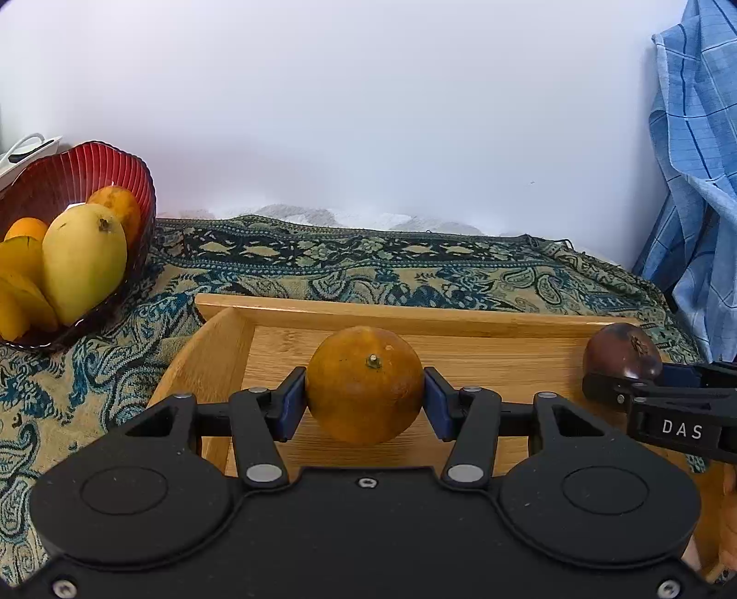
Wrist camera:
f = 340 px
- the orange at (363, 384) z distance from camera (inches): 4.7
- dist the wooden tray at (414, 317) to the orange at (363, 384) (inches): 4.5
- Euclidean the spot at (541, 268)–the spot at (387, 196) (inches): 8.4
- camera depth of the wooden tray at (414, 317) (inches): 9.0
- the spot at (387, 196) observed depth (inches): 17.2
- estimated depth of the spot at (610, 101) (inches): 14.0
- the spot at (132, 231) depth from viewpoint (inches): 9.3
